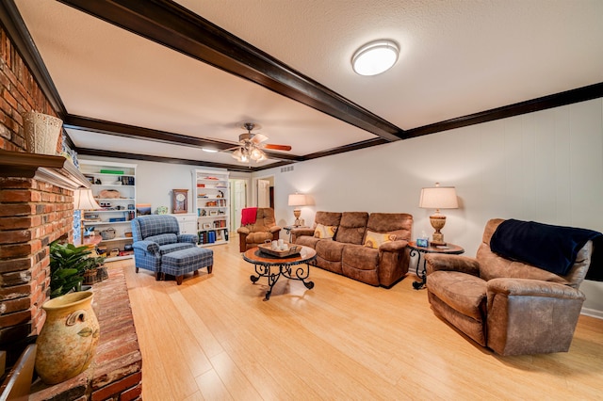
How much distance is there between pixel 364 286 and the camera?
3045 mm

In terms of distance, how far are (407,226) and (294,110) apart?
248 centimetres

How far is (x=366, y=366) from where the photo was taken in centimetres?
161

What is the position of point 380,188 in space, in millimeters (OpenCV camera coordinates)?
(1457, -218, 3967)

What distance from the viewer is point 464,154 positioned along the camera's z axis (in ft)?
9.87

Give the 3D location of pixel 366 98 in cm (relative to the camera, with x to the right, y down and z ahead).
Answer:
(72, -114, 238)

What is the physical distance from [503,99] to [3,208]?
418cm

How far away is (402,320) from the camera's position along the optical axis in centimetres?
221

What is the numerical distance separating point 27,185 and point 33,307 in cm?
64

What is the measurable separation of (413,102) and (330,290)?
101 inches

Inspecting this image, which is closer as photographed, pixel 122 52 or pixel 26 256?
pixel 26 256

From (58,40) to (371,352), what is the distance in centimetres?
326

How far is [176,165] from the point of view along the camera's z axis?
5523 millimetres

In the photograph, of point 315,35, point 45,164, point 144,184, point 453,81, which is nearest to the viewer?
point 45,164

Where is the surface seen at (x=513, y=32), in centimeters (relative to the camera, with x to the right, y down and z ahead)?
(143, -114, 145)

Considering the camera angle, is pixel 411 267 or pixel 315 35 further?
pixel 411 267

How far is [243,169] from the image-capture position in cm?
676

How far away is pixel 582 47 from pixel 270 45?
92.1 inches

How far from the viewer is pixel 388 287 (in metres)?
2.97

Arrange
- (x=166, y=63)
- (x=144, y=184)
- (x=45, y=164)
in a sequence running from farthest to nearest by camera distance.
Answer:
(x=144, y=184) > (x=166, y=63) > (x=45, y=164)

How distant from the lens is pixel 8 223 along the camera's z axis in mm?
1052

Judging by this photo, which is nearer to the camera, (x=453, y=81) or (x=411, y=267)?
(x=453, y=81)

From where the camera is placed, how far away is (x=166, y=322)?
7.22 feet
